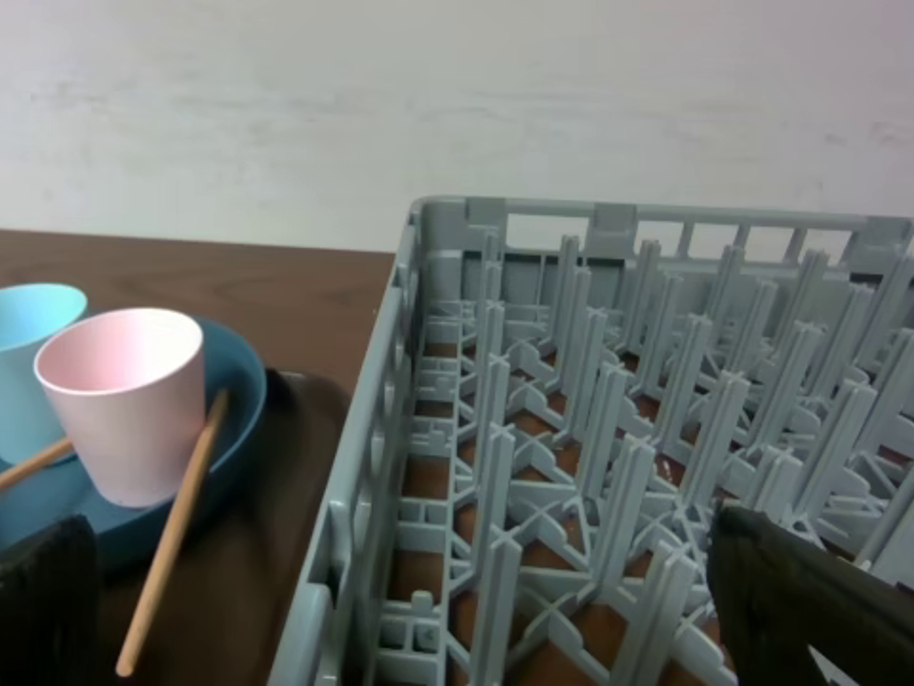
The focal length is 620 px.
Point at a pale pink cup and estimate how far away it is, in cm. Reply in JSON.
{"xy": [119, 364], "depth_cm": 32.7}
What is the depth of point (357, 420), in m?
0.232
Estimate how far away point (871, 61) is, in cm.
49.0
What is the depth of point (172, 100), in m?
0.581
